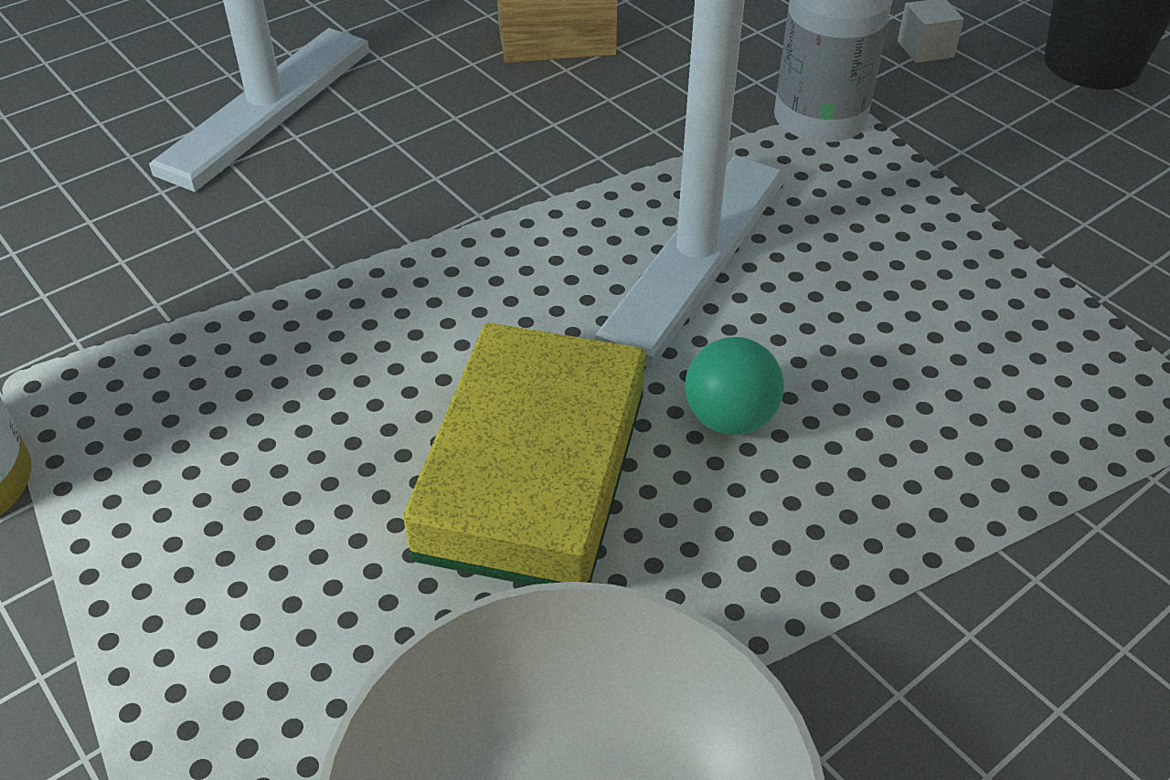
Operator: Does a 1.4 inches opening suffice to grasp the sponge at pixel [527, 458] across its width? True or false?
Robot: false
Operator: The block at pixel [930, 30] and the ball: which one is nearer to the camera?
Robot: ball
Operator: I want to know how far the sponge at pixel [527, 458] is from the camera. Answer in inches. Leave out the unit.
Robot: 19
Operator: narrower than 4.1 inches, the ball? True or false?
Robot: true
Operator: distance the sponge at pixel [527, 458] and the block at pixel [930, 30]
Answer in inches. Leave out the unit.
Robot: 16
